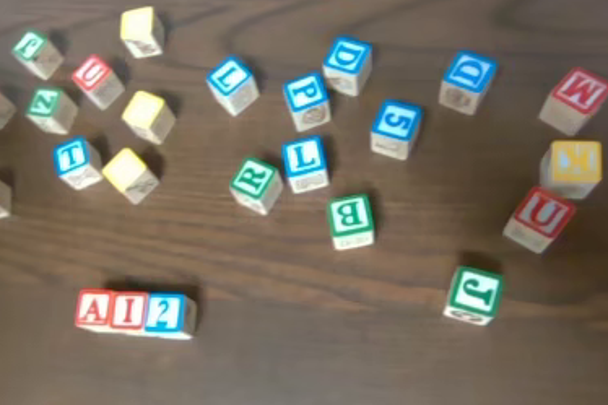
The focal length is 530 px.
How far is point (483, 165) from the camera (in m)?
0.407
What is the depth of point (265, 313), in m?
0.416
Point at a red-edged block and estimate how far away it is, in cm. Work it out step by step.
Location: (582, 91)
Endpoints: (563, 78), (602, 103)
Size in the image = sqrt((602 - 563)^2 + (103 - 78)^2) = 46 px
True size: about 3.1 cm
Distance from the camera = focal length * true size / size in the image = 530 * 3.1 / 46 = 35.7 cm
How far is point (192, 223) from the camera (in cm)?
45.1
